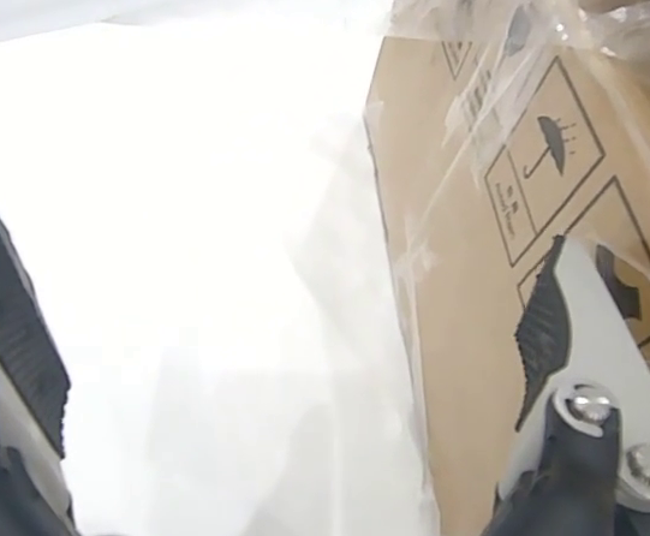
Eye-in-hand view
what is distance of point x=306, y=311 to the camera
26.3 cm
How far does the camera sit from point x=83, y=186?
27.6 cm
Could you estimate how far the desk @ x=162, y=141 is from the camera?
29.8 cm
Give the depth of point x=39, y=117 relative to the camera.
29.2 cm
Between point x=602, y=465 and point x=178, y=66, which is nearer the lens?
point x=602, y=465
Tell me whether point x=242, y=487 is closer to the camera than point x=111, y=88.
yes
